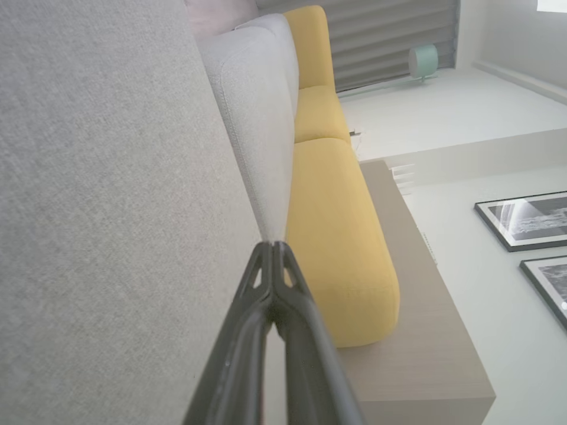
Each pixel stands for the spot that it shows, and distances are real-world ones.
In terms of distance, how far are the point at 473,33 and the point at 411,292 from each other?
3.48 meters

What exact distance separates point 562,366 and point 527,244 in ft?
2.12

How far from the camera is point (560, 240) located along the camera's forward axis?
4.727ft

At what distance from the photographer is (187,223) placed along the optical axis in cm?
25.5

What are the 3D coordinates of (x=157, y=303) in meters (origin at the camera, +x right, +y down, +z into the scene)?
(-0.091, 0.066, 0.202)

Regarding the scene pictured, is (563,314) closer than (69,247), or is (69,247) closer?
(69,247)

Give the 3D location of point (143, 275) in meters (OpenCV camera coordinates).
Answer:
(-0.096, 0.044, 0.193)

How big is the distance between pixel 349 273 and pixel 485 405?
21.81 inches

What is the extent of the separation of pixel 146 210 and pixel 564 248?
74.64 inches

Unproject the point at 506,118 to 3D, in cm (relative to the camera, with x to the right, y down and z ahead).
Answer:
(159.5, -67.1, 210.7)

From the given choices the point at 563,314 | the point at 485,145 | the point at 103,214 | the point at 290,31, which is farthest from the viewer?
the point at 290,31

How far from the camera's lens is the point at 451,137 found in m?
2.04

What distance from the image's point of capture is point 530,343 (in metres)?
1.09

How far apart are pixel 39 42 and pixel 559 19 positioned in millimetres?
3386

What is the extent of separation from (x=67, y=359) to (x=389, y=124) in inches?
103.50

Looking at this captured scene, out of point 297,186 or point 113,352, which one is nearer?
point 113,352

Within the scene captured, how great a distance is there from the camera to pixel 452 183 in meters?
2.07

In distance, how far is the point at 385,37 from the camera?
129.71 inches

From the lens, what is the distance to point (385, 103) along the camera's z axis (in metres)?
2.90

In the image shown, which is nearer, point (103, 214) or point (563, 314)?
point (103, 214)

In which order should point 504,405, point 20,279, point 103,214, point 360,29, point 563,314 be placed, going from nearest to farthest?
point 20,279 < point 103,214 < point 504,405 < point 563,314 < point 360,29

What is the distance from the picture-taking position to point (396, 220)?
1.47 metres

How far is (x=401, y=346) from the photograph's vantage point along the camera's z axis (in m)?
0.94
